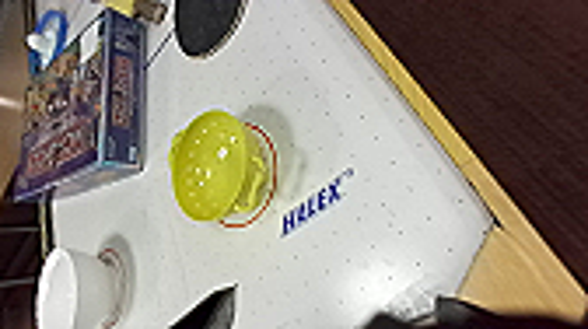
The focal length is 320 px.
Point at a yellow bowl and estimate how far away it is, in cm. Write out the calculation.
Position in the image: (218, 169)
Opposite edges: (203, 113), (228, 212)
Span in the image = sqrt((228 - 203)^2 + (212 - 113)^2) = 102 px
Actual span: about 11.3 cm
Depth = focal length * actual span / span in the image = 320 * 11.3 / 102 = 35.5 cm
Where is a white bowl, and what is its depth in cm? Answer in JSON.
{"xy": [75, 295], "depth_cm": 43.8}
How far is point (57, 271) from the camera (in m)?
0.514
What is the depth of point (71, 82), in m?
0.575
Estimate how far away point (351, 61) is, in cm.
30.1
